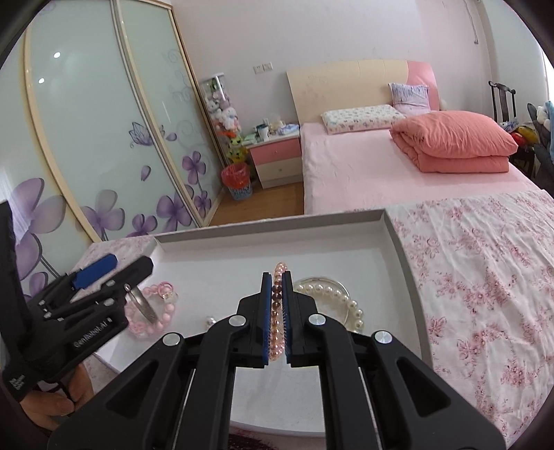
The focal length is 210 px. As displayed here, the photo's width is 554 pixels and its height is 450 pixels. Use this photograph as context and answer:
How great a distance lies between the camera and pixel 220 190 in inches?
81.85

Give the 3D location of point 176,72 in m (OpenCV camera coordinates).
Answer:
(-0.892, -1.349, 1.384)

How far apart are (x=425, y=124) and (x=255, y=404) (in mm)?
1159

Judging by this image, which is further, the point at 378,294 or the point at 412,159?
the point at 412,159

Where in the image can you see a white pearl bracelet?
[346, 301]

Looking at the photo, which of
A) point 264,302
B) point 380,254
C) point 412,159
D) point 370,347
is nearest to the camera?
point 370,347

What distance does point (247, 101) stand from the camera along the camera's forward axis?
180.0 centimetres

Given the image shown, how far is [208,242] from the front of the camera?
277 mm

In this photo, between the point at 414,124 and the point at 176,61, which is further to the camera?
the point at 176,61

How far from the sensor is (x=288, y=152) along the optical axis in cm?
173.2

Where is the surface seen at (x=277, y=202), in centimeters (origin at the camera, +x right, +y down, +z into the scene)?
(1.1, -18.4, 175.0)

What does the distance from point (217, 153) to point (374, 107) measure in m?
1.59

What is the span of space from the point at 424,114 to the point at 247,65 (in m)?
1.57

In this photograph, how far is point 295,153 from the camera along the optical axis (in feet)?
5.67

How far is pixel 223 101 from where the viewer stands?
164.5 cm

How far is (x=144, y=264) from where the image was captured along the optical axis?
0.14 meters

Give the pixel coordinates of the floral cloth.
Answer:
[485,277]

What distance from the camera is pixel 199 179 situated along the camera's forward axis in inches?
68.03

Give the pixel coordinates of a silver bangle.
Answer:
[320,281]

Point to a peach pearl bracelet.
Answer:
(277,332)

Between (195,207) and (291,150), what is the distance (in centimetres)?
91.4
